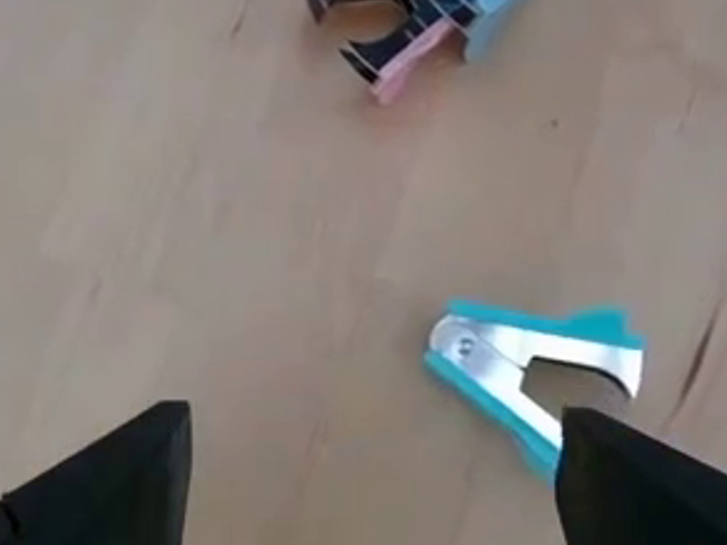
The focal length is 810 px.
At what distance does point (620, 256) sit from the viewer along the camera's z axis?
247mm

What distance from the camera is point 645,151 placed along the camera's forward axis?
0.256m

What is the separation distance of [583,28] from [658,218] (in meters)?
0.064

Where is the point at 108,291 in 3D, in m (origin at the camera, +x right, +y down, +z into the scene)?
(-0.073, 0.005, 0.226)

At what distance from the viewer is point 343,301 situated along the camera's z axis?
0.766ft

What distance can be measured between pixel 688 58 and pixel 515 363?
0.389ft

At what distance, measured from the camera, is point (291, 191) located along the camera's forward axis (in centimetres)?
23.9

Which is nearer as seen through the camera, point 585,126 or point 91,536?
point 91,536

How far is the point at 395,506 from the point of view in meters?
0.223

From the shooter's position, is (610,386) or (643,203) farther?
(643,203)

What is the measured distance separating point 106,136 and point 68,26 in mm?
38

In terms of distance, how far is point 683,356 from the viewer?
24.3 centimetres

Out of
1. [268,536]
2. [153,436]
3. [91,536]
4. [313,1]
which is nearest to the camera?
[91,536]

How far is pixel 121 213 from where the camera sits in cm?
23.1

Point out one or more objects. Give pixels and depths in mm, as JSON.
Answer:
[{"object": "blue staple remover", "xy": [480, 348], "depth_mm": 222}]

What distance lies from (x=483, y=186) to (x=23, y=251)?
0.136m

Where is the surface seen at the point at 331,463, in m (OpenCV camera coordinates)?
(-0.010, 0.053, 0.223)

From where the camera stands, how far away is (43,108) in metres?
0.235
